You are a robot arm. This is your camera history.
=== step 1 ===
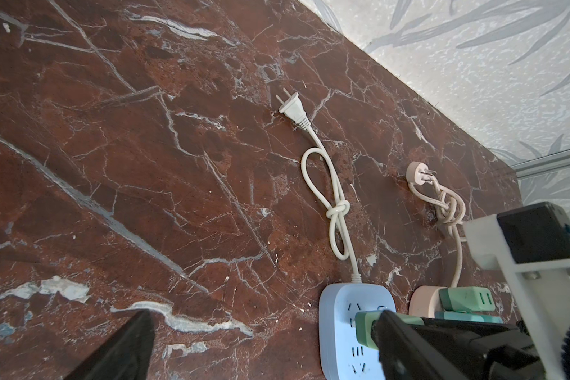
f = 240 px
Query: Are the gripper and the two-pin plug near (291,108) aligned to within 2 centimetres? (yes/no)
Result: No.
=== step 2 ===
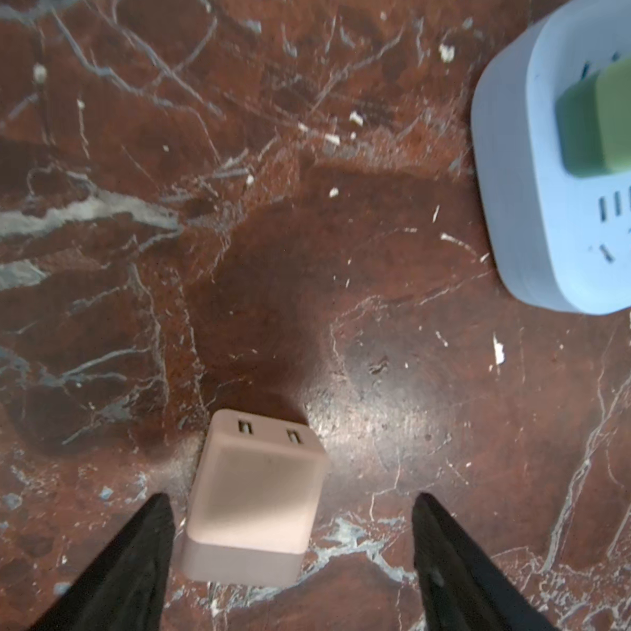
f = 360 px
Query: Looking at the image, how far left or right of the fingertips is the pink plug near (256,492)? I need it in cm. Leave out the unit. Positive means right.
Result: -1.1
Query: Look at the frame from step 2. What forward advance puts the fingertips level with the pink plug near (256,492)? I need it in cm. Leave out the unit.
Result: 1.6
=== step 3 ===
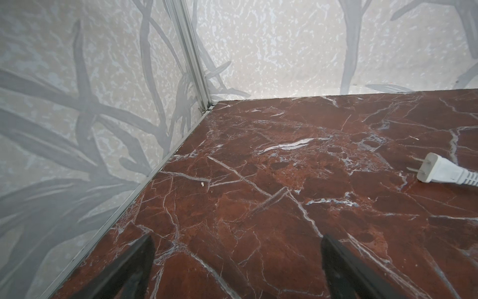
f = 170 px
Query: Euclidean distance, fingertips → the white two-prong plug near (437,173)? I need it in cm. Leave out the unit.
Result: 23.9
